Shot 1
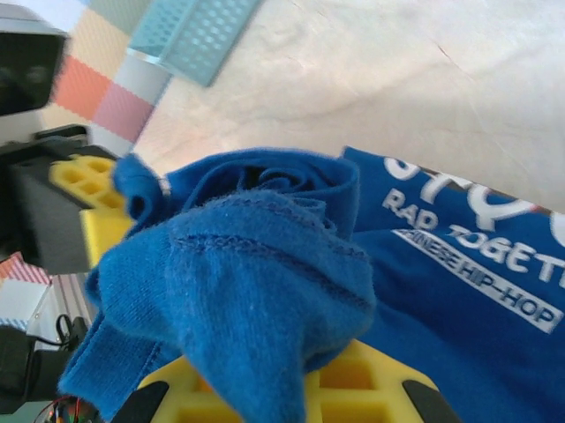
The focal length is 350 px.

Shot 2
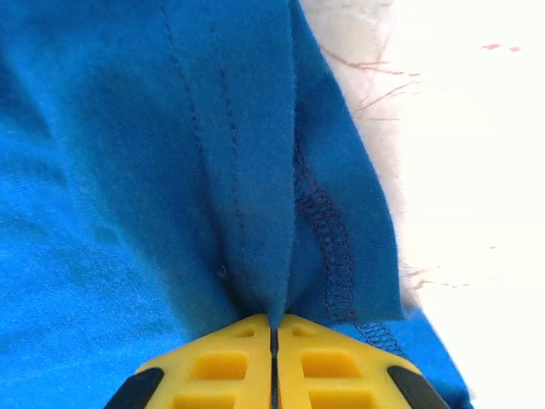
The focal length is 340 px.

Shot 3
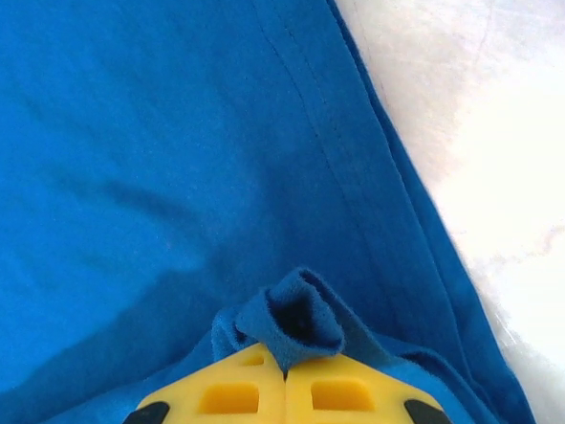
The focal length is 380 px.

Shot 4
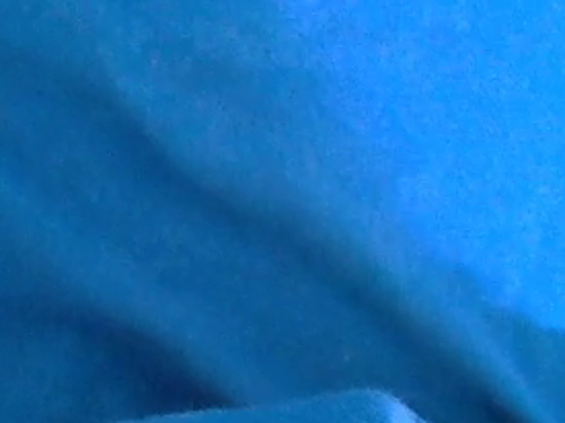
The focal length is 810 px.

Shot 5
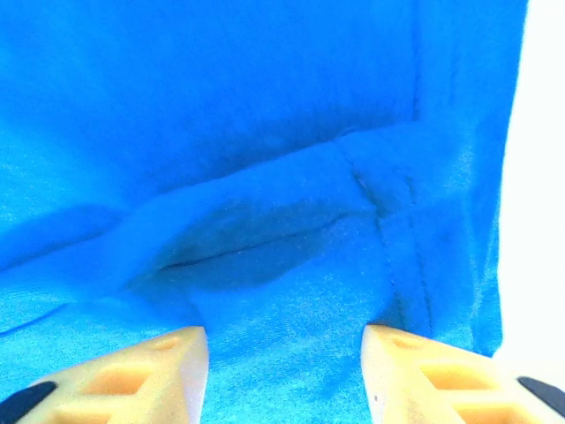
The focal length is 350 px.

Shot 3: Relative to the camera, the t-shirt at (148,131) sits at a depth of 0.128 m.
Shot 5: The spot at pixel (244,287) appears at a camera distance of 0.088 m.
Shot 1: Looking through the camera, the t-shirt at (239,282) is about 0.057 m away.
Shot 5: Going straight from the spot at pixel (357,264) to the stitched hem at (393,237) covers 0.011 m.
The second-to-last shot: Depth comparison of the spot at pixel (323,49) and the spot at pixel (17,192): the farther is the spot at pixel (323,49).
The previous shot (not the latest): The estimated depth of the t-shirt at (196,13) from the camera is 0.174 m.
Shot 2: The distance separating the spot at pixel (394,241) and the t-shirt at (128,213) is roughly 0.060 m.
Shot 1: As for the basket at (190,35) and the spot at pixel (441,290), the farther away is the basket at (190,35).
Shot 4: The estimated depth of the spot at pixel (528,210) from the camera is 0.257 m.
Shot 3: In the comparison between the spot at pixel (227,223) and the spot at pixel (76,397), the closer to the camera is the spot at pixel (227,223).
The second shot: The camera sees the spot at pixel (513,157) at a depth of 0.068 m.
